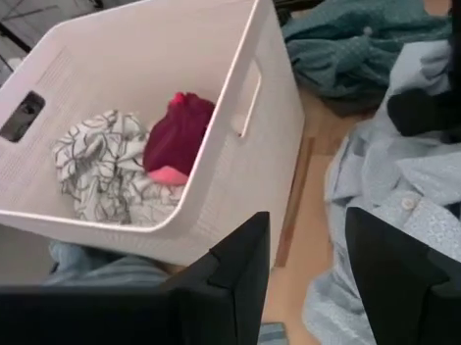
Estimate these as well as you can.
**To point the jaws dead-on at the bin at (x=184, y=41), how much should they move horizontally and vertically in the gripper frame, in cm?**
left by 13.7 centimeters / up by 7.4 centimeters

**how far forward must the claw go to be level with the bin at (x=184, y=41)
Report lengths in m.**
0.363 meters

